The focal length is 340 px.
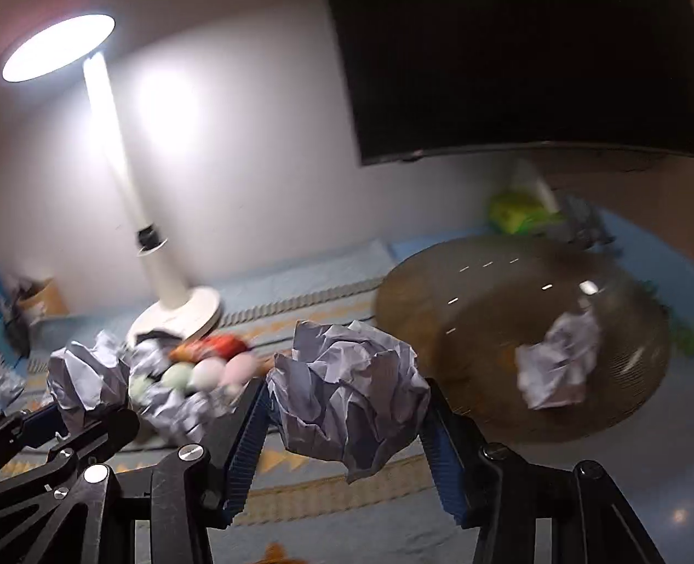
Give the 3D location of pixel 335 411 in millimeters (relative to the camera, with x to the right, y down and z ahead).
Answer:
(-3, 39, 96)

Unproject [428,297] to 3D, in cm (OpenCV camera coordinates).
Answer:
(8.1, 1.5, 32.8)

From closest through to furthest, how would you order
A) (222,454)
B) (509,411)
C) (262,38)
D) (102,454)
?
(222,454) → (102,454) → (509,411) → (262,38)

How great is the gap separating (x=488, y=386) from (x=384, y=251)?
0.937 ft

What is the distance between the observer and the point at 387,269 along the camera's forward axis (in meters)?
0.474

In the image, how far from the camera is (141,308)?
0.510m

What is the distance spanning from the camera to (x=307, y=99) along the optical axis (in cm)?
42.6

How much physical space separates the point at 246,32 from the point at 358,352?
0.469 m

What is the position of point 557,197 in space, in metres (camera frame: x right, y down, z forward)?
(0.274, -0.114, 0.369)

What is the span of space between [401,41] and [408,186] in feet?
0.772

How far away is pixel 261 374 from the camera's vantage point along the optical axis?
1.022 ft

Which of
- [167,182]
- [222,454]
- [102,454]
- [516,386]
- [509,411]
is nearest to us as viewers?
[222,454]

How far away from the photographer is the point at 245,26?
1.157 ft

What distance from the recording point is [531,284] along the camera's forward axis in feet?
1.064

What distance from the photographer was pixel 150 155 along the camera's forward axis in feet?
1.382

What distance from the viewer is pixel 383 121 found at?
0.359 metres

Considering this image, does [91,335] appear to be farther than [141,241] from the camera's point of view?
Yes

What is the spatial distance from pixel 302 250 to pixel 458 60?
36.2 centimetres

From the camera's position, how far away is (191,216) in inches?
18.73

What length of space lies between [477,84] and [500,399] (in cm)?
35.7

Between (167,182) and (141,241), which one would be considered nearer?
(141,241)

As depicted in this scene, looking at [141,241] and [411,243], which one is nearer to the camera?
[141,241]

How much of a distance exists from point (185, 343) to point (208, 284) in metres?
0.208
